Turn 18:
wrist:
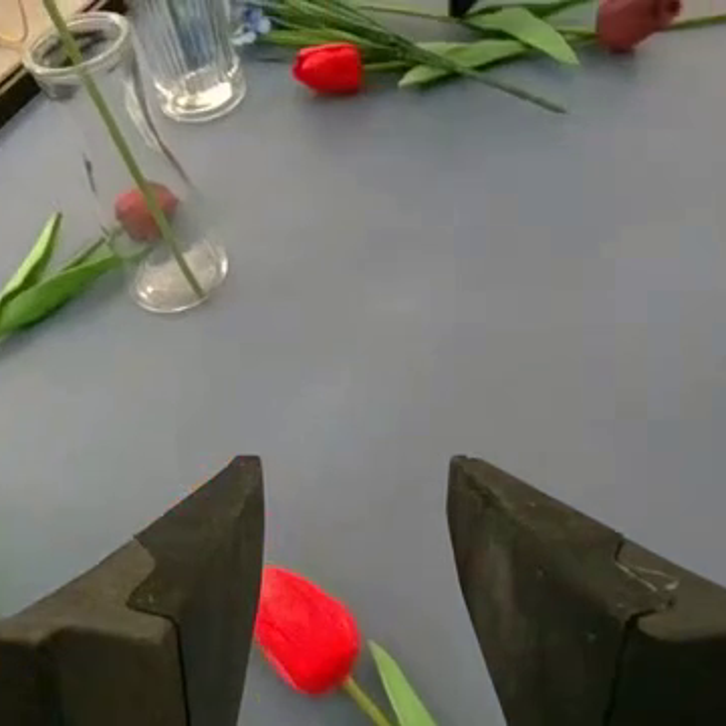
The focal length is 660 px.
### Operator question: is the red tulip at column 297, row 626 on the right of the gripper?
Nope

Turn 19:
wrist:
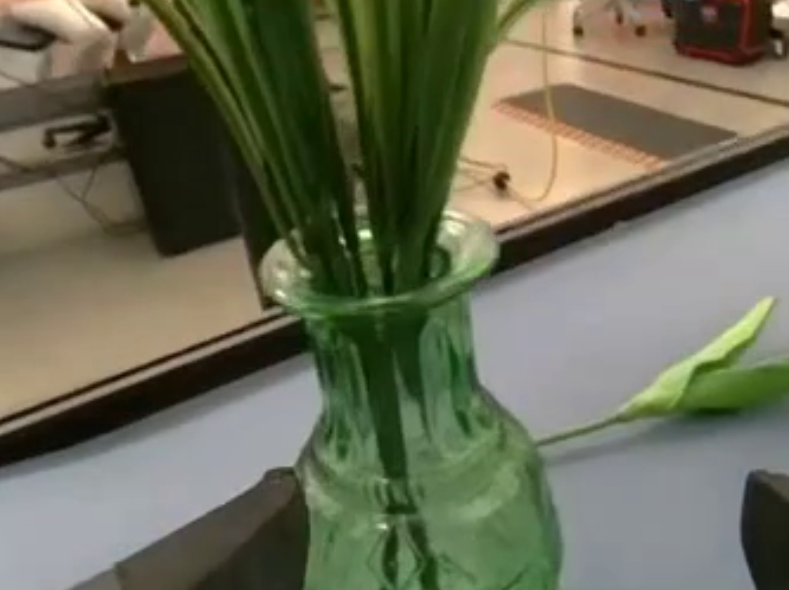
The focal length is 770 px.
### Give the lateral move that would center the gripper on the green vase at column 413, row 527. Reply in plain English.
Maybe 2.1 cm left.

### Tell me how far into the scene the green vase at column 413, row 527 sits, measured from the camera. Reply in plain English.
The depth is 17.2 cm.

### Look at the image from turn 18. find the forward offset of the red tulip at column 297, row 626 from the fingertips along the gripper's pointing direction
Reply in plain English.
I'd say 8.9 cm.

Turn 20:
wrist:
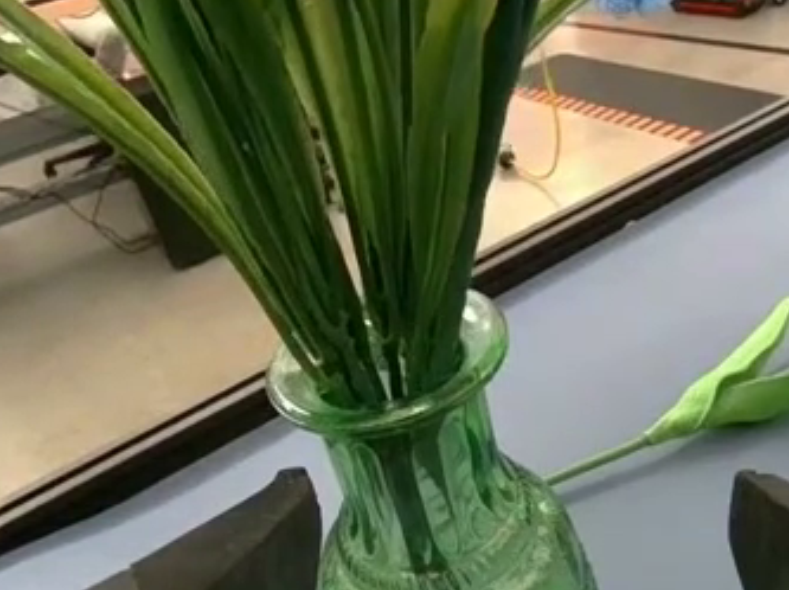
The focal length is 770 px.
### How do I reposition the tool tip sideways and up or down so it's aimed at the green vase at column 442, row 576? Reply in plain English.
Move 1.4 cm left and 4.2 cm down to align with the green vase at column 442, row 576.

